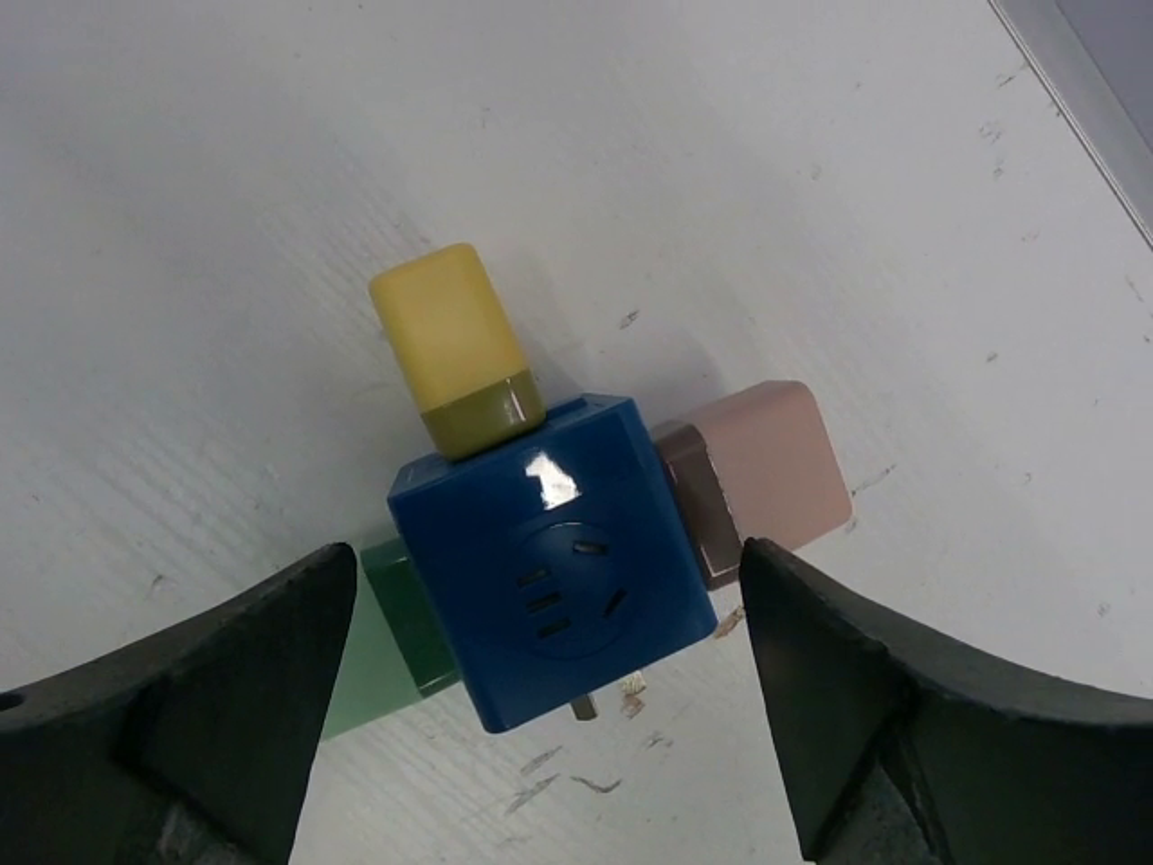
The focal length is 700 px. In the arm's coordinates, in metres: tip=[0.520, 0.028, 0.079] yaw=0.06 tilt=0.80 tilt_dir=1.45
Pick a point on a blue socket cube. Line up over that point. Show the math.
Blue socket cube: pixel (550, 550)
Where the gripper would land: (547, 551)
Error right in the image ~ 0.001 m
Error up in the image ~ 0.000 m
Image right, in the arm's axes = (cos(yaw), sin(yaw)) = (cos(0.06), sin(0.06)) = (0.998, 0.060)
Image up, in the arm's axes = (-sin(yaw), cos(yaw)) = (-0.060, 0.998)
Move = error right * image right + error up * image up = 0.001 * (0.998, 0.060) + 0.000 * (-0.060, 0.998) = (0.001, 0.000) m
Goal = tip + move = (0.520, 0.028) + (0.001, 0.000) = (0.521, 0.028) m
Distance to move = sqrt(0.001**2 + 0.000**2) = 0.001 m
Lined up before the move (within 0.02 m)? 0.001 < 0.02, so yes
